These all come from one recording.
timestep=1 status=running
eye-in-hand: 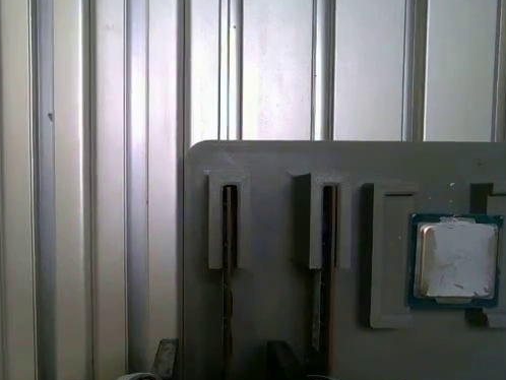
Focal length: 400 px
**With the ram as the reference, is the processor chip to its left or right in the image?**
Right

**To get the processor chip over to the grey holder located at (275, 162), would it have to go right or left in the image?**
Left

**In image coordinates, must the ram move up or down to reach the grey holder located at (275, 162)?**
Up

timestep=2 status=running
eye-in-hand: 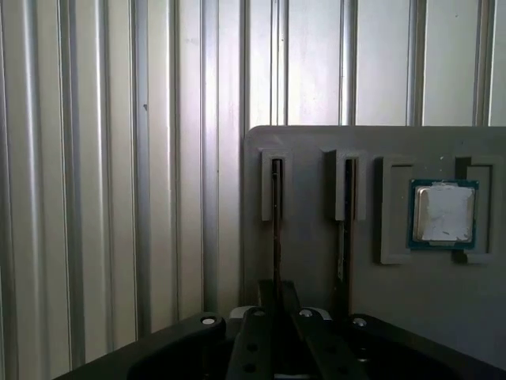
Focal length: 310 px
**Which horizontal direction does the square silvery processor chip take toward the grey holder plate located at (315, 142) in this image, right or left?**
Left

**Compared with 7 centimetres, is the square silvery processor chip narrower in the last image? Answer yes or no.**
Yes

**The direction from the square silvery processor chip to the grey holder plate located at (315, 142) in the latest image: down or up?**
Up

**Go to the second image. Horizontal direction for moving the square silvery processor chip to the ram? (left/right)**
Left

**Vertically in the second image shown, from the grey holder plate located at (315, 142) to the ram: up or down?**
Down

